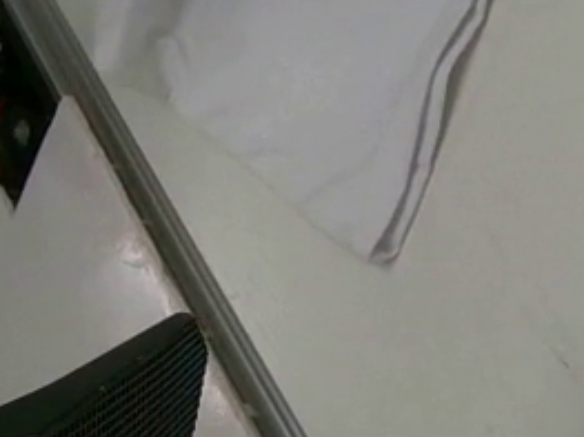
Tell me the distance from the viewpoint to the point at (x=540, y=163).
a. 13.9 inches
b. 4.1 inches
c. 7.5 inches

a.

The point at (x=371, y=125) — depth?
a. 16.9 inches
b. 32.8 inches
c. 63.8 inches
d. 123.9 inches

a.

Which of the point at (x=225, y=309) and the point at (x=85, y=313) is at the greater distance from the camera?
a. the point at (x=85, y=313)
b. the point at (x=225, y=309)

a.

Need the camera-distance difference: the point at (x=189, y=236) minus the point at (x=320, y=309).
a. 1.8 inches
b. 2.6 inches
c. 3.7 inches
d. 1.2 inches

c.

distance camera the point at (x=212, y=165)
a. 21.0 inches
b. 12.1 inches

a.

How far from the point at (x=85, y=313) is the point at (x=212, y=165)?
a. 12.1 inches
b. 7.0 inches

b.

